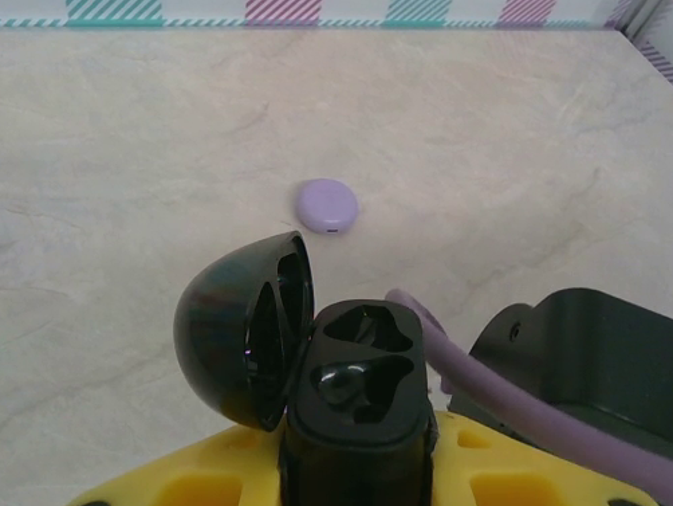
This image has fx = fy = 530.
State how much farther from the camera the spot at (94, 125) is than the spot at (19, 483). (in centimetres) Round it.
About 15 cm.
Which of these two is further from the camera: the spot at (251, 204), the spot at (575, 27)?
The spot at (575, 27).
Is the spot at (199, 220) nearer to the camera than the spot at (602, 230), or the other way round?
The spot at (199, 220).
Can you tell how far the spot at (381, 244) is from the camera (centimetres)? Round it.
About 43 cm.
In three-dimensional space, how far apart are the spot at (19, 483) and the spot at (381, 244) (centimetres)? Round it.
About 28 cm.
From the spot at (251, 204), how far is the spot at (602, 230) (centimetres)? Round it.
About 33 cm.
